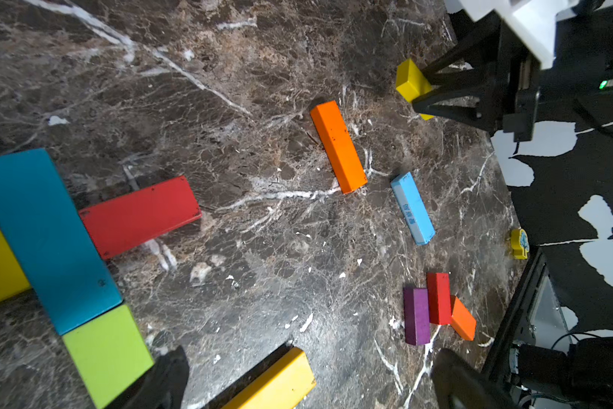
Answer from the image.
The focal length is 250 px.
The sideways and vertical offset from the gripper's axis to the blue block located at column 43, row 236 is 5.3 in to the left and 0.8 in up.
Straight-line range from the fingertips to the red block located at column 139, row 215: 5.1 in.
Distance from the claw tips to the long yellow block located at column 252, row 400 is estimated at 4.4 in.
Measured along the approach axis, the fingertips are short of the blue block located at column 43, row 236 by 2.0 in.
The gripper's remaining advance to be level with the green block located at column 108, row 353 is 1.2 in.
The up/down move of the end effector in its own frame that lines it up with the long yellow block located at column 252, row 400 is 3.9 in down.
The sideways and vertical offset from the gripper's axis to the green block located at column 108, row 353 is 4.3 in to the left and 1.5 in down.
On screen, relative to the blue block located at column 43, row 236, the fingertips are lower.
